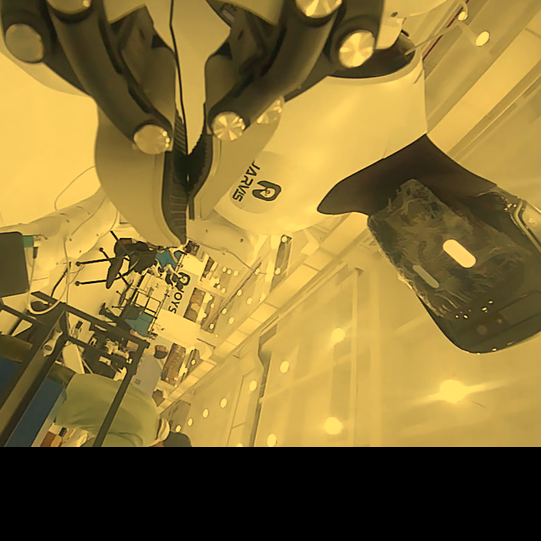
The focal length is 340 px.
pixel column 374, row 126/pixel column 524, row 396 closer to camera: pixel column 374, row 126
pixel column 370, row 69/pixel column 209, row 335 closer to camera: pixel column 370, row 69
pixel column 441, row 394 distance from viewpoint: 12.0 ft
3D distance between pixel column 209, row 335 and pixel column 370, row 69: 21.8 ft
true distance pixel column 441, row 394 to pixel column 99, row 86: 14.2 ft
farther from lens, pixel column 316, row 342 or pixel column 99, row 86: pixel column 316, row 342
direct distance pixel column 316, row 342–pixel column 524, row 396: 9.3 ft
